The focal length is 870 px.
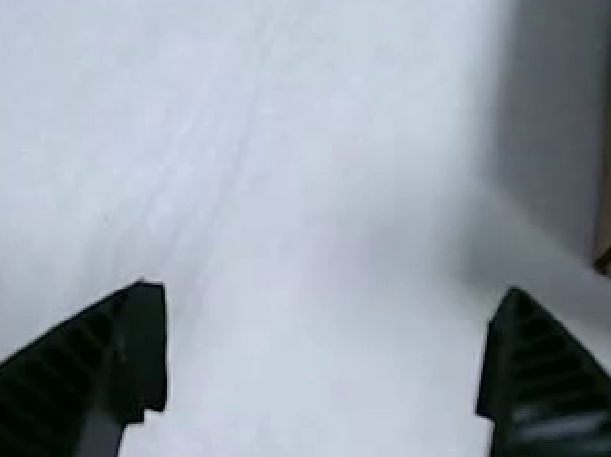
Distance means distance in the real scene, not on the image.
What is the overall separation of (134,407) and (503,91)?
0.17 meters

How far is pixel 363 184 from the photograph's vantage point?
0.751ft

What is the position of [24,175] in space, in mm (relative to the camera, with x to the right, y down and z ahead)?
(-70, -13, 212)

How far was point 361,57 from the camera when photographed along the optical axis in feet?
0.82

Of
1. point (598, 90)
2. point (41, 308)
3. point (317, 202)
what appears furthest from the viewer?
point (598, 90)

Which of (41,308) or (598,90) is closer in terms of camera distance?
(41,308)

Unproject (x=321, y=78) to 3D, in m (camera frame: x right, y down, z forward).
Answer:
(0.004, -0.042, 0.244)

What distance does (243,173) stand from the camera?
22.4 cm

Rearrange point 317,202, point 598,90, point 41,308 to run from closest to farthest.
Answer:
point 41,308, point 317,202, point 598,90

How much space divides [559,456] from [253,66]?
16.5cm

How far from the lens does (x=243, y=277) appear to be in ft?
0.69

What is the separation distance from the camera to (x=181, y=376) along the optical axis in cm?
19.5

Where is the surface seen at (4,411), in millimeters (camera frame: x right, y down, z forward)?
(-35, 21, 100)

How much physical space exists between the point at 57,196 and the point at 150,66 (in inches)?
1.90

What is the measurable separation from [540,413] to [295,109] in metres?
0.15

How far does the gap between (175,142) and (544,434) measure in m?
0.14

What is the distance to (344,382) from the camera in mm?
201

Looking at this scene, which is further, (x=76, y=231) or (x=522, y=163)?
(x=522, y=163)

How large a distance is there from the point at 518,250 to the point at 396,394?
0.05 metres

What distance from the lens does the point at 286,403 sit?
19.6 cm

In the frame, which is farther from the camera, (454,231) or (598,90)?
(598,90)

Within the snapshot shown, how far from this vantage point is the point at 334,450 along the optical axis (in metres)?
0.19

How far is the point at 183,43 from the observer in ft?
0.79
